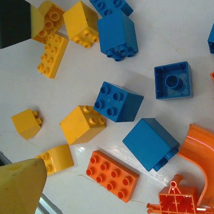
* **lens-to-blue brick @ (150, 143) distance (cm):** 16.3
* **the blue brick @ (150, 143) width estimate (cm):** 4.7
